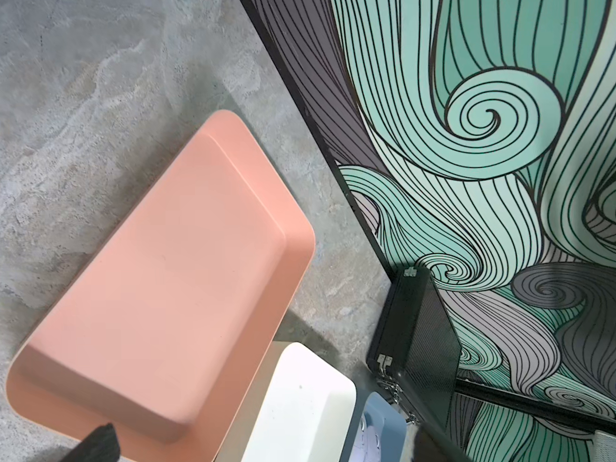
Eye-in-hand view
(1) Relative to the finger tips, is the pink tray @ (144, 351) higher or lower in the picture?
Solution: Higher
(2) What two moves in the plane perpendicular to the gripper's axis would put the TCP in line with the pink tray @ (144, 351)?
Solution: Left: 10.7 centimetres, down: 10.9 centimetres
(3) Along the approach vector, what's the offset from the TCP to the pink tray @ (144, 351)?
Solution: 15.2 centimetres
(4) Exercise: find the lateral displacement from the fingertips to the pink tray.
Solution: Left: 10.7 centimetres
